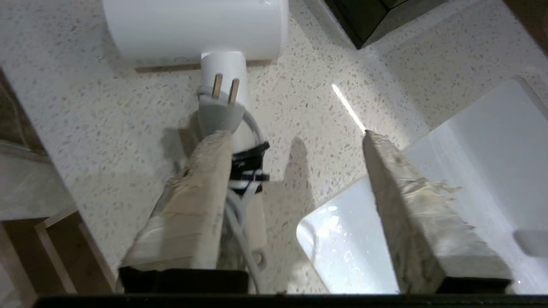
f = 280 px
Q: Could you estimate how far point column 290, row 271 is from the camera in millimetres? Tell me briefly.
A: Close to 208 millimeters.
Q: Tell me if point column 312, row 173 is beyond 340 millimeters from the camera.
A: no
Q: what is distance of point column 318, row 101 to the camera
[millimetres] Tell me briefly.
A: Maybe 240 millimeters.
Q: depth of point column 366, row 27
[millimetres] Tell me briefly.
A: Approximately 231 millimeters.
